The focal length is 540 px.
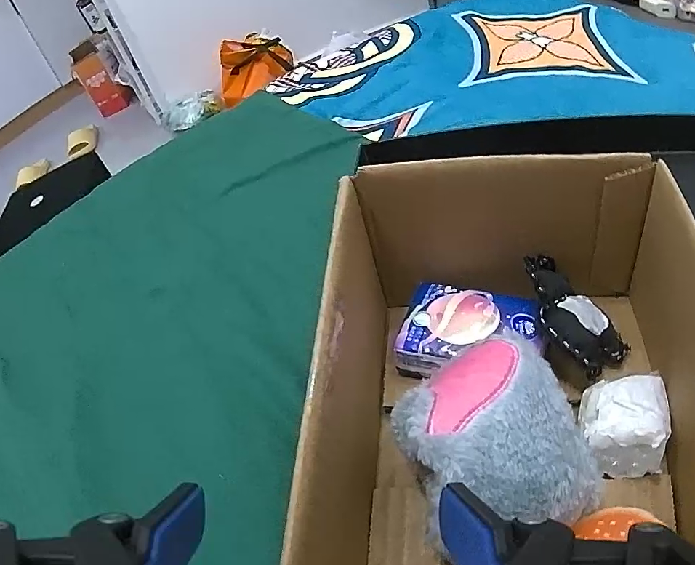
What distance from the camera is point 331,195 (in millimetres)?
432

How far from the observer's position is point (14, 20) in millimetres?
1916

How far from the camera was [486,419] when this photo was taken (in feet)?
0.550

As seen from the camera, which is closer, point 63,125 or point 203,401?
point 203,401

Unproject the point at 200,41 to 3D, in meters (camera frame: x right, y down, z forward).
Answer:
(-0.407, -0.705, 1.403)

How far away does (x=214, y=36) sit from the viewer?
141.2 centimetres

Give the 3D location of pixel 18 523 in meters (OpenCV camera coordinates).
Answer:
(-0.229, 0.160, 0.296)

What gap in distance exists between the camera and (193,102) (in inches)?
53.39

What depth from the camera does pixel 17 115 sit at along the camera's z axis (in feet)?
7.177

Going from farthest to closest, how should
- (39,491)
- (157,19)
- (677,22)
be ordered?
(157,19) → (677,22) → (39,491)

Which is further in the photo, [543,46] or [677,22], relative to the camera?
[677,22]

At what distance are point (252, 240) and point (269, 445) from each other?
0.182m

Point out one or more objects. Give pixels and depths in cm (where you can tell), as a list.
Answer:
- orange burger toy (614, 527)
- box (476, 222): 26.4 cm
- purple packet (447, 323): 26.5 cm
- green cloth (76, 331): 41.1 cm

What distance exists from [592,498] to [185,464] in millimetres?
227

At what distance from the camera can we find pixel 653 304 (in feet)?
0.792

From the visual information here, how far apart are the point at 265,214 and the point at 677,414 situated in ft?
1.105

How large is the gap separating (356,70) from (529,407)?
495 mm

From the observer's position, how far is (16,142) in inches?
85.99
